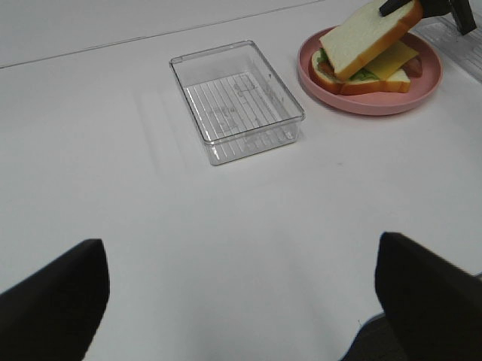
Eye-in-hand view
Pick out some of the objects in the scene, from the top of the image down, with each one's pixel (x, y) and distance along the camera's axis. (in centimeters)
clear plastic basket: [442, 32]; 61.8 cm
yellow cheese slice: [389, 61]; 55.3 cm
green lettuce: [362, 74]; 54.4 cm
pink plate: [379, 103]; 53.5 cm
clear plastic basket: [239, 107]; 54.7 cm

